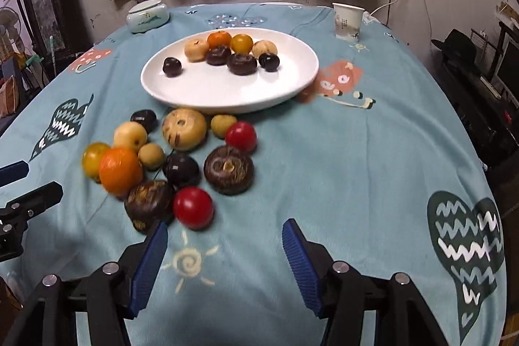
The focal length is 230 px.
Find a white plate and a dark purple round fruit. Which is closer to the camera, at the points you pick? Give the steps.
White plate: pixel (206, 88), depth ≈ 29.2 cm
Dark purple round fruit: pixel (181, 170), depth ≈ 18.5 cm
Depths: 18.5 < 29.2
Closer: dark purple round fruit
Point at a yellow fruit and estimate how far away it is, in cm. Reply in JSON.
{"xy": [92, 156], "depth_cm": 20.0}
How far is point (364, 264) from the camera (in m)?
0.133
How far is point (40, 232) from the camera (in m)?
0.178
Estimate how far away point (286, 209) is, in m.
0.176
